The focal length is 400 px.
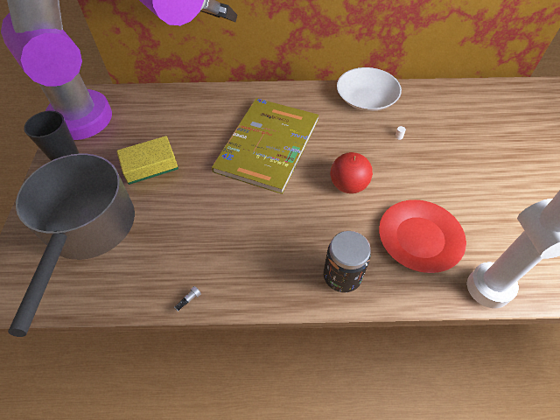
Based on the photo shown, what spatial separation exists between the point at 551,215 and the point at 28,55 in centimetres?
85.2

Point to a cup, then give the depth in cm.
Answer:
(53, 141), 75.9 cm

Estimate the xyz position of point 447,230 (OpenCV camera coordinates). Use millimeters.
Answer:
(307, 38, 737)

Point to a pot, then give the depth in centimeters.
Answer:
(66, 207), 77.8 centimeters

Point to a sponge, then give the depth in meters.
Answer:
[147, 160], 0.801 meters

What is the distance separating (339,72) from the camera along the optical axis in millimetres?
1285

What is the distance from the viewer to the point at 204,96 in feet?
3.163

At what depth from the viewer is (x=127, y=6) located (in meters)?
1.099

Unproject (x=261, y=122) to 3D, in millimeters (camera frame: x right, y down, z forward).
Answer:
(-41, -192, 888)

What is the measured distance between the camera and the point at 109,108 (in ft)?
3.009

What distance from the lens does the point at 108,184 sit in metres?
0.796

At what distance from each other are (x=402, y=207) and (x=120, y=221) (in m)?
0.518

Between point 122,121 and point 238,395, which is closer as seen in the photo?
point 122,121

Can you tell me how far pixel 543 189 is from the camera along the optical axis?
31.48 inches

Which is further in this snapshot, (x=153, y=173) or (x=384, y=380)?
(x=384, y=380)

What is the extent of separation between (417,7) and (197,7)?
26.64 inches

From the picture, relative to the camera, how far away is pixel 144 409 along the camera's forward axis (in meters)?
1.218

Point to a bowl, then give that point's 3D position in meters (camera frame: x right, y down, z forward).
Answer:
(368, 88), at (0.214, -0.292, 0.970)

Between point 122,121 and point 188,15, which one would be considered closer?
point 188,15

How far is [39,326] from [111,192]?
272 mm

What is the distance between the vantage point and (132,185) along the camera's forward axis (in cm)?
81.3
